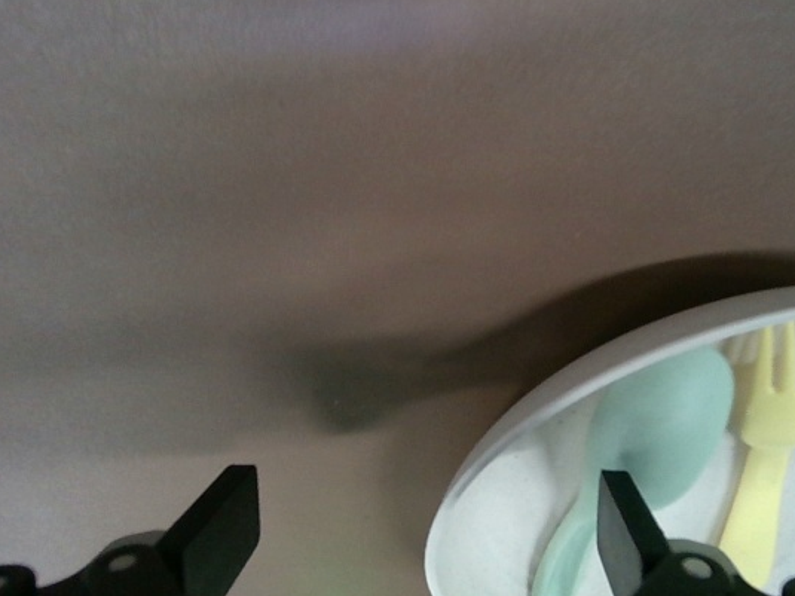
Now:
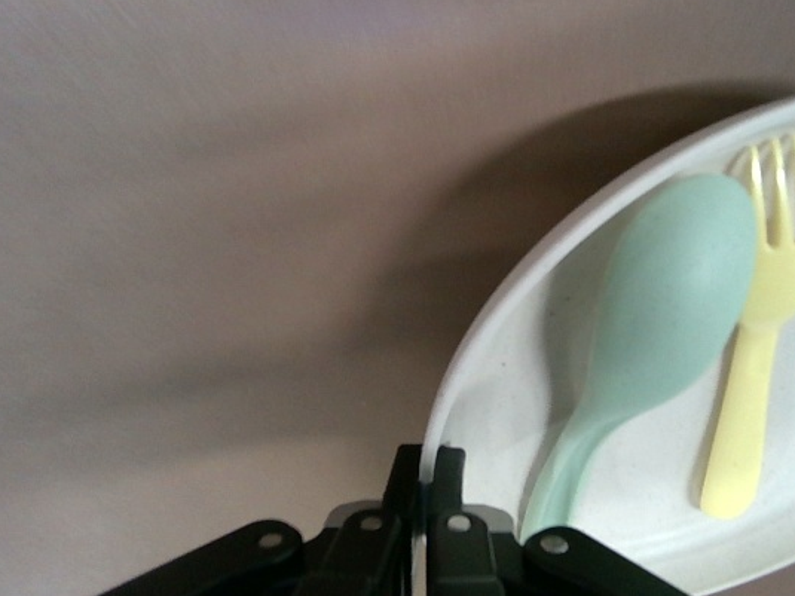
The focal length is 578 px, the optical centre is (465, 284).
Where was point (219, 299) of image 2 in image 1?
[172, 279]
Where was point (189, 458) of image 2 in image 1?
[137, 447]
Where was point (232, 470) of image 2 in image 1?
[185, 462]
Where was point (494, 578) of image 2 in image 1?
on the gripper
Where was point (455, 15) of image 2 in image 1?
out of view
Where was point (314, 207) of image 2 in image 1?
[287, 182]
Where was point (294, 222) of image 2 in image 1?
[263, 197]
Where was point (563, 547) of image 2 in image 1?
on the gripper
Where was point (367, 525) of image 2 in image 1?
on the gripper
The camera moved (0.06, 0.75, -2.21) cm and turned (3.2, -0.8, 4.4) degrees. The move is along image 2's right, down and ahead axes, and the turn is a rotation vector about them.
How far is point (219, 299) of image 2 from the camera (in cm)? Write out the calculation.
Same point in image 1: (172, 279)
Lens distortion: small
Without the rotation = (172, 279) rotated by (-3.2, 0.8, -4.4) degrees = (183, 333)
Disparity in x = 183 − 219 = -36 px
Pixels from centre = 183 − 465 = -282 px
Depth = (focal length × move right − pixels from centre × move ahead) ÷ disparity = (578 × 0.06 − (-282) × (-2.21)) ÷ (-36) = (34.68 − 623.22) ÷ (-36) = -588.54 ÷ (-36) = 16.3 cm
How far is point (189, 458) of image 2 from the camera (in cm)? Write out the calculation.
Same point in image 1: (137, 447)
Lens distortion: small
Without the rotation = (137, 447) rotated by (-3.2, 0.8, -4.4) degrees = (156, 506)
Disparity in y = 506 − 458 = 48 px
Pixels from centre = 506 − 284 = 222 px
Depth = (focal length × move down − pixels from centre × move ahead) ÷ disparity = (578 × 0.75 − 222 × (-2.21)) ÷ 48 = (433.5 − (-490.62)) ÷ 48 = 924.12 ÷ 48 = 19.3 cm
